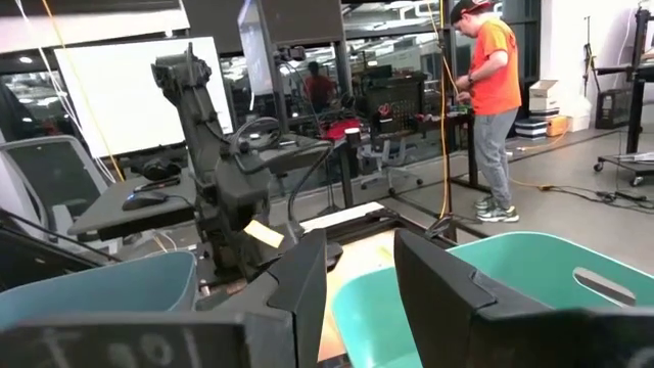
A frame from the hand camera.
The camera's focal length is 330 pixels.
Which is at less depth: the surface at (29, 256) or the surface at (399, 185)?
surface at (29, 256)

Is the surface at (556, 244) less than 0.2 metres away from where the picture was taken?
nope

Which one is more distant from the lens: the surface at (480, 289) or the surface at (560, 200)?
surface at (560, 200)

